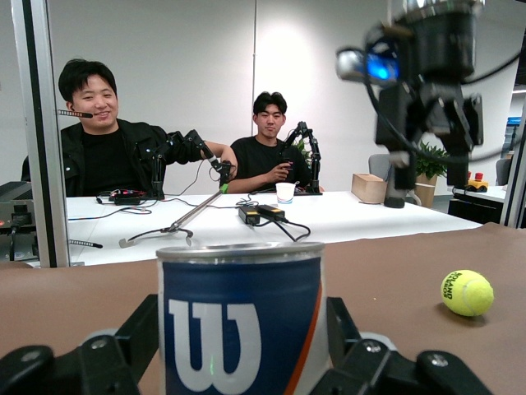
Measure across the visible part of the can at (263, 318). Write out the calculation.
Actual size ≈ 6.9 cm
Edges: (159, 321), (325, 317)
Size in the image = √((325 − 159)² + (321 − 317)²) = 166 px
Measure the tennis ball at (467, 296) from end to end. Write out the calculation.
Actual size ≈ 6.5 cm
Edges: (467, 270), (467, 315)
Size in the image = 315 − 270 = 45 px
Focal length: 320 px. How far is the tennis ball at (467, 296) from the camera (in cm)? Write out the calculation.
Distance from the camera = focal length × actual size / size in the image = 320 × 6.5 / 45 = 46.2 cm
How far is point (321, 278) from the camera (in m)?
0.139
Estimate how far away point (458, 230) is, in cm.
95.1
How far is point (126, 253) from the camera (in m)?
0.672
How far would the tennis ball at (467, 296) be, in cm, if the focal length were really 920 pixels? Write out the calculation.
Distance from the camera = focal length × actual size / size in the image = 920 × 6.5 / 45 = 132.9 cm
